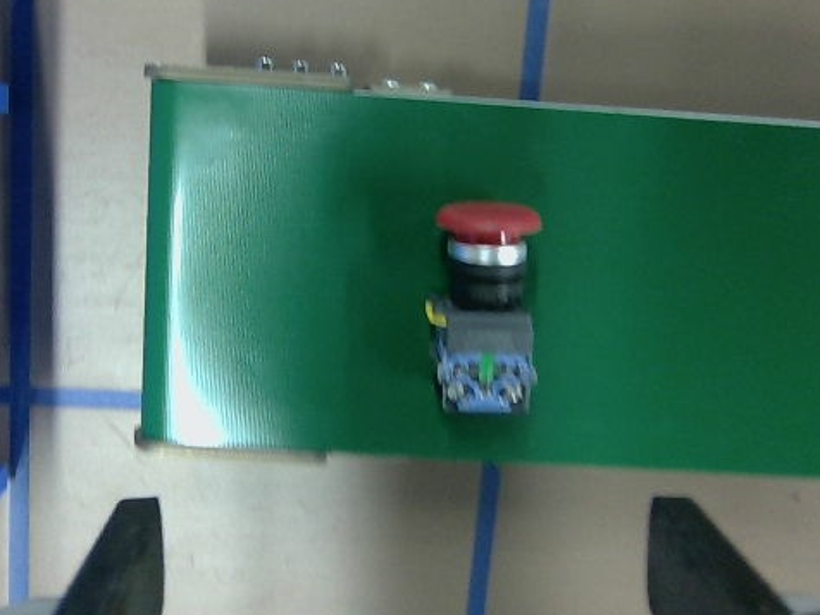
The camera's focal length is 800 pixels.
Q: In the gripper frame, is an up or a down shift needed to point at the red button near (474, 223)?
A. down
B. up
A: B
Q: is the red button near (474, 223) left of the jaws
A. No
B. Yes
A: A
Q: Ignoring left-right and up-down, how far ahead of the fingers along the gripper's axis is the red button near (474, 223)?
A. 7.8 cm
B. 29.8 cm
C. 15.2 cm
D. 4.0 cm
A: C
